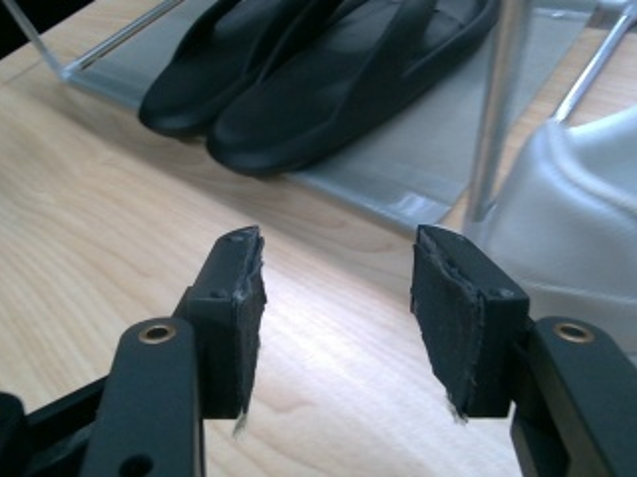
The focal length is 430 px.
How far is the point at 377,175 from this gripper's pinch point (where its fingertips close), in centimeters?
17.6

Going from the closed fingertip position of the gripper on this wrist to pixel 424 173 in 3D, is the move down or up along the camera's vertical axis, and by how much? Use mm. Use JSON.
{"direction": "up", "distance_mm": 47}

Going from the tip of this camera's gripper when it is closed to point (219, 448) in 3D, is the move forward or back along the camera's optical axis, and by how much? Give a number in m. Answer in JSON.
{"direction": "forward", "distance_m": 0.089}

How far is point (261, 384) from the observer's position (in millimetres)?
216

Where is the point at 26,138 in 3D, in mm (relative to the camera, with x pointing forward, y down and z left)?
(408, -98, 284)

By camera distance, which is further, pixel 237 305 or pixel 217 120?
pixel 217 120

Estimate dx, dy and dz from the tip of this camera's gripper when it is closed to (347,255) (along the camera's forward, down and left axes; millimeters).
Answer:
(140, 3, -12)

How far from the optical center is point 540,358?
0.217 feet

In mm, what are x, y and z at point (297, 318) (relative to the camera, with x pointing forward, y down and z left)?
(234, 44, 12)

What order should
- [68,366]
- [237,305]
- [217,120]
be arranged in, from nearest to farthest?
1. [237,305]
2. [68,366]
3. [217,120]

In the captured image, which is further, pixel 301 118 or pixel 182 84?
pixel 182 84

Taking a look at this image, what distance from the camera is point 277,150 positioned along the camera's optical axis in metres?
0.270

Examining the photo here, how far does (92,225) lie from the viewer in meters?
0.313

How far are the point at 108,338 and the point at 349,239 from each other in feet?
0.507

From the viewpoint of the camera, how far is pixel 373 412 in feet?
0.650

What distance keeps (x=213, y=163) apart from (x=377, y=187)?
0.130 meters

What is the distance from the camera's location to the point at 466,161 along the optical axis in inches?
10.71

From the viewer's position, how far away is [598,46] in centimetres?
31.7

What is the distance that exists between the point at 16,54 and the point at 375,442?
2.075 feet

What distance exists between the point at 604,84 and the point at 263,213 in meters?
0.244

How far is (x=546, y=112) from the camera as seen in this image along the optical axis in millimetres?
288

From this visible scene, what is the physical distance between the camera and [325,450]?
0.631ft

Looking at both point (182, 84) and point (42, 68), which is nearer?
point (182, 84)

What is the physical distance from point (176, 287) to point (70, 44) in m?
0.432

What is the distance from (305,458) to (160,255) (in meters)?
0.159

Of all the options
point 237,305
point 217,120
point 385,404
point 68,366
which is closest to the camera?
point 237,305

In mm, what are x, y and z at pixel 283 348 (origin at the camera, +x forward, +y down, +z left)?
(225, 58, 18)
